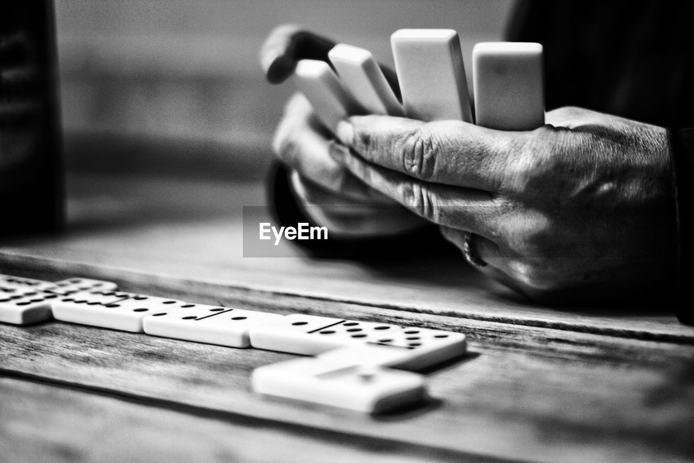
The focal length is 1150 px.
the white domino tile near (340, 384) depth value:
0.261 meters.
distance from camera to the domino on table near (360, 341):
0.295 meters.
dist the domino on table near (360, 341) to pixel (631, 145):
0.097 meters.
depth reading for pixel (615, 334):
0.307 meters.
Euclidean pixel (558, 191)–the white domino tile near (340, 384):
0.095 meters.
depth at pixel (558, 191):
0.318 meters.
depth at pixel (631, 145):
0.322 meters.
